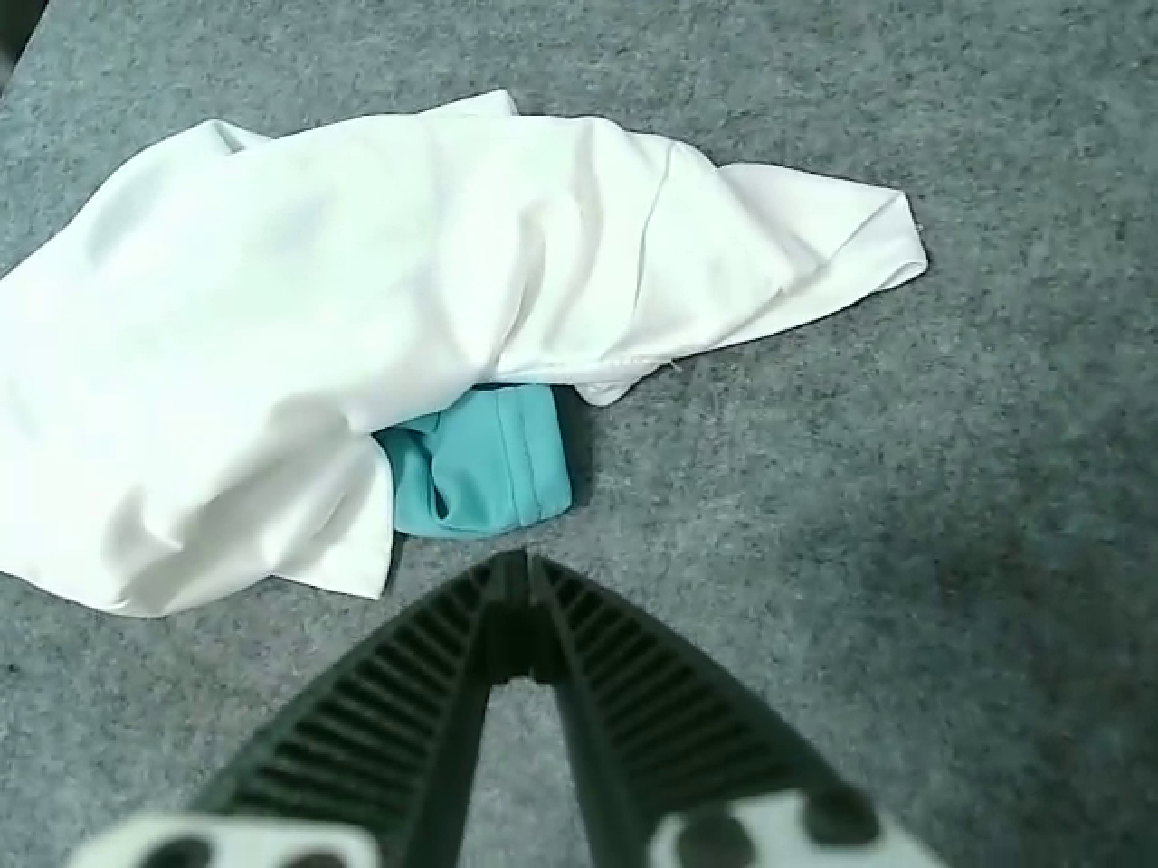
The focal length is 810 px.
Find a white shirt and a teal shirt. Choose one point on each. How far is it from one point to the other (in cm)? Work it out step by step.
White shirt: at (328, 308), depth ≈ 24.4 cm
Teal shirt: at (480, 462), depth ≈ 25.3 cm
Offset in the image plane ≈ 6.4 cm
Depth offset = 25.3 − 24.4 = 0.9 cm
Total distance = √(offset in the image plane² + depth offset²) = √(6.4² + 0.9²) = 6.5 cm
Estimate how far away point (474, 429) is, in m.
0.255
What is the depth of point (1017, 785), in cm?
20.7
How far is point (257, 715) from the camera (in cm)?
26.6
